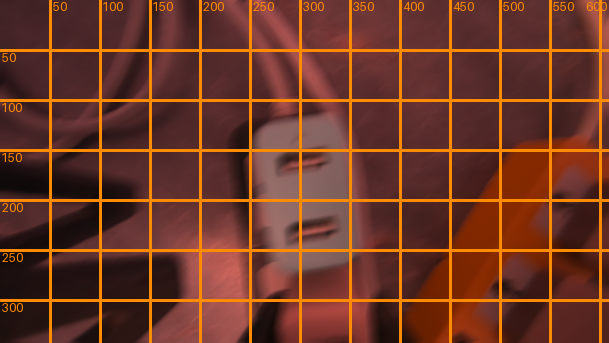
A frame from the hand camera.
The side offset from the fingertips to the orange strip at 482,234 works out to 0.088 m to the right.
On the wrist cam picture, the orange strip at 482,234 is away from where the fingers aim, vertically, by 0.005 m up.
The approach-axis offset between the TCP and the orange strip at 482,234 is 0.036 m.
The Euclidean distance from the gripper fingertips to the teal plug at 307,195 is 0.056 m.
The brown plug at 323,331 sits 0.034 m from the gripper's fingertips.
